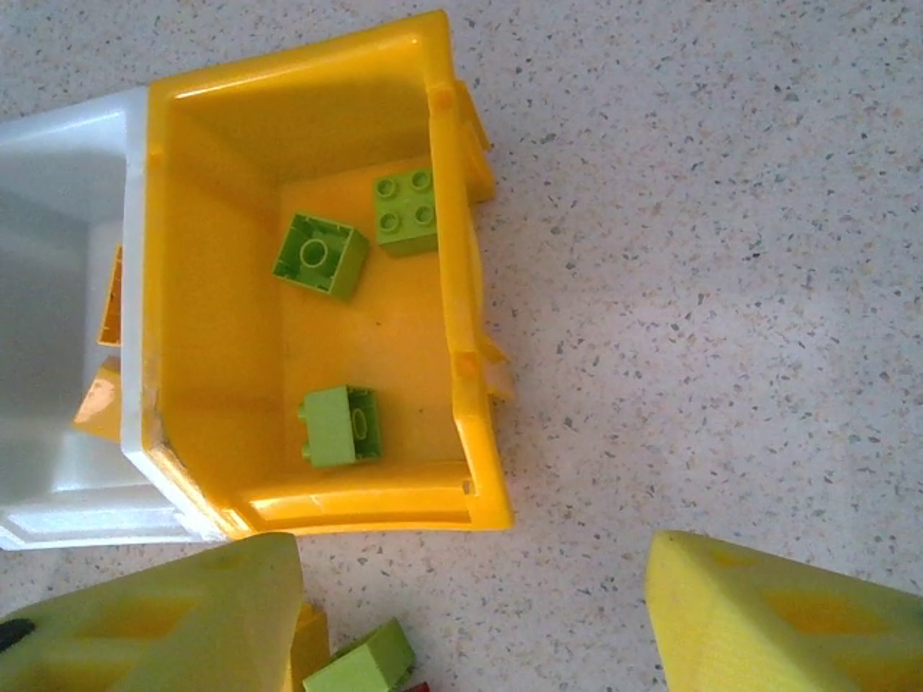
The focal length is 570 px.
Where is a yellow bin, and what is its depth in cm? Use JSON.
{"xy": [267, 137], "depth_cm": 23.8}
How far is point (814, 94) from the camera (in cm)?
23.1
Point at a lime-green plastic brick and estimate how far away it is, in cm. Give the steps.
Pixel: (405, 201)
Endpoints: (403, 173), (408, 255)
Span in the image = √((408 - 403)² + (255 - 173)²) = 82 px
Real span ≈ 3.5 cm
Depth = focal length · real span / span in the image = 570 · 3.5 / 82 = 24.3 cm
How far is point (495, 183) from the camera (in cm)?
25.8
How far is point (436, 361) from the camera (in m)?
0.252
